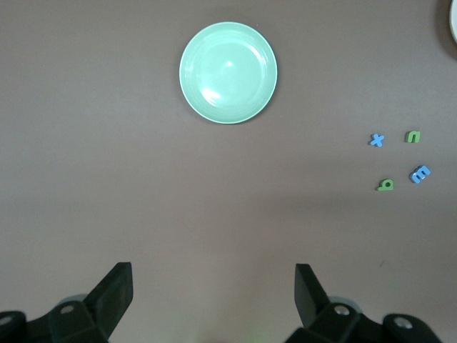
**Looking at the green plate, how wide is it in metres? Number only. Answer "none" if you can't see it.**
0.201

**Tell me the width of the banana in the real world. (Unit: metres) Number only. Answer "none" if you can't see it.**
none

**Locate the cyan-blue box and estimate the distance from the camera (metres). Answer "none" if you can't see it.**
none

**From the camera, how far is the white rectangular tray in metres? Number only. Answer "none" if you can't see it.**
none

